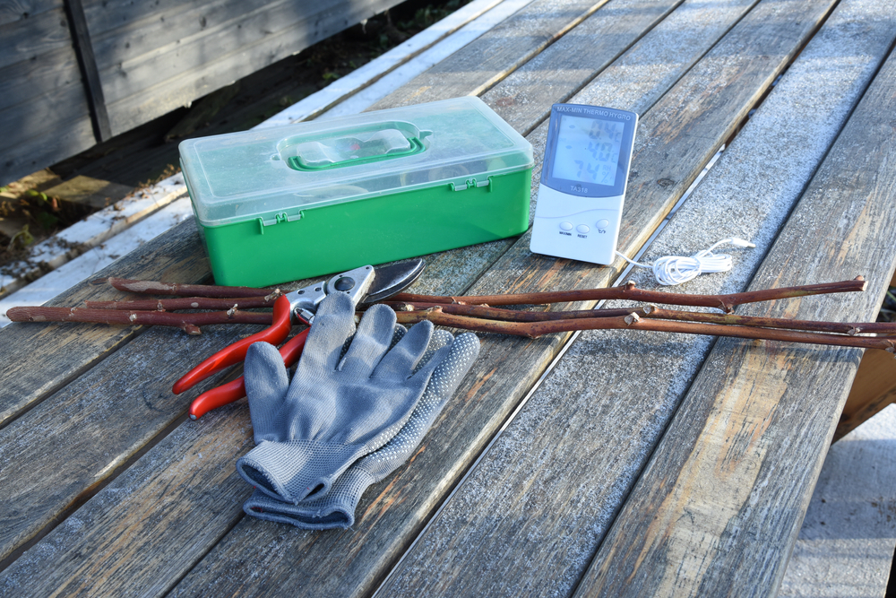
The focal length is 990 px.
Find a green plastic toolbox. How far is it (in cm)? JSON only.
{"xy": [357, 191], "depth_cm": 68.9}
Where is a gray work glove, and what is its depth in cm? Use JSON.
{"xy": [381, 457], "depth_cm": 56.0}
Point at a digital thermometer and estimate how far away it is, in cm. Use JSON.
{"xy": [583, 183], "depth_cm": 70.6}
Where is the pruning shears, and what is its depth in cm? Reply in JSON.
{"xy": [291, 315], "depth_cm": 65.6}
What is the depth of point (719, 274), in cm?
70.4
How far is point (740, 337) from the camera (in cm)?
63.8
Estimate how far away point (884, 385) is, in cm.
75.6
